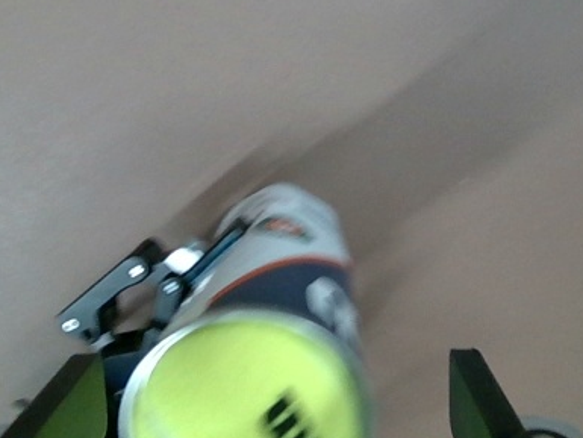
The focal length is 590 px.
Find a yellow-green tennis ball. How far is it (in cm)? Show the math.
Pixel: (244, 417)
Opposite edges: (123, 412), (365, 412)
Span in the image = 365 − 123 = 242 px
Physical span ≈ 7.5 cm
Distance = focal length × physical span ÷ span in the image = 590 × 7.5 ÷ 242 = 18.3 cm
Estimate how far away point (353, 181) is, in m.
0.38
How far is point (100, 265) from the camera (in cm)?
38.6
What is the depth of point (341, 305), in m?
0.21
